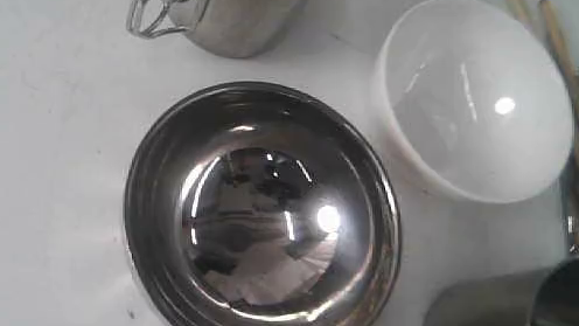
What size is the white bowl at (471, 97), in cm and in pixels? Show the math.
Real span ≈ 11.5 cm
Opposite edges: (423, 2), (522, 199)
Span in pixels = √((522 − 423)² + (199 − 2)²) = 220 px
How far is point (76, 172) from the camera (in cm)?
28.0
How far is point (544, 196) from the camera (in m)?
0.362
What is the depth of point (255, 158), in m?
0.275
